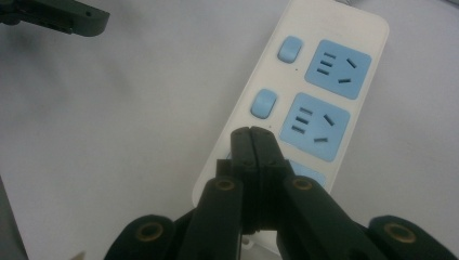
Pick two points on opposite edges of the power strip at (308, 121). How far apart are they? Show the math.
True span ≈ 7.0 cm
Opposite edges: (243, 88), (348, 142)
Apparent span = √((348 - 243)² + (142 - 88)²) = 118 px
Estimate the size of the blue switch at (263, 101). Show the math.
True span ≈ 1.8 cm
Opposite edges: (257, 117), (269, 90)
Apparent span = √((269 - 257)² + (117 - 90)²) = 30 px
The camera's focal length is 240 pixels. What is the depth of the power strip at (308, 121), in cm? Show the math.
Distance = focal length · true span / apparent span = 240 · 7.0 / 118 = 14.2 cm
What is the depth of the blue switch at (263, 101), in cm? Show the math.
Distance = focal length · true span / apparent span = 240 · 1.8 / 30 = 14.4 cm
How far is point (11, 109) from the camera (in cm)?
18.4
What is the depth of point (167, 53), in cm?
19.1
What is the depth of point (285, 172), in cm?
7.8
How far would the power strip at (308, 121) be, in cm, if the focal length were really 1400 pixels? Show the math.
Distance = focal length · true span / apparent span = 1400 · 7.0 / 118 = 83.1 cm
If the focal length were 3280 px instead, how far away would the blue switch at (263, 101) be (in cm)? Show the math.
Distance = focal length · true span / apparent span = 3280 · 1.8 / 30 = 196.8 cm
